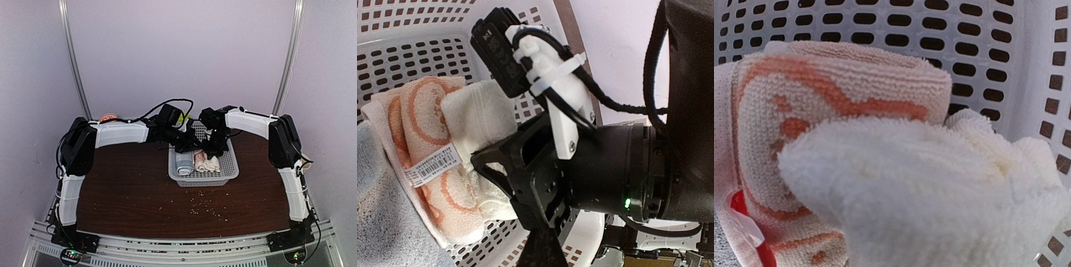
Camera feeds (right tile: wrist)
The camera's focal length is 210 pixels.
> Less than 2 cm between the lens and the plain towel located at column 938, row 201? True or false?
False
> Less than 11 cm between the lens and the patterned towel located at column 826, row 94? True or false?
True
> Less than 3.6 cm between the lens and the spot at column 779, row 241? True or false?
False
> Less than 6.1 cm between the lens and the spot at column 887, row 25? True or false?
False
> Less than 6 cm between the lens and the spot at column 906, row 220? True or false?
True
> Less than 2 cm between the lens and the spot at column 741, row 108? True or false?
False
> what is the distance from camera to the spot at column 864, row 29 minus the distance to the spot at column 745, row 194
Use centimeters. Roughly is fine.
3
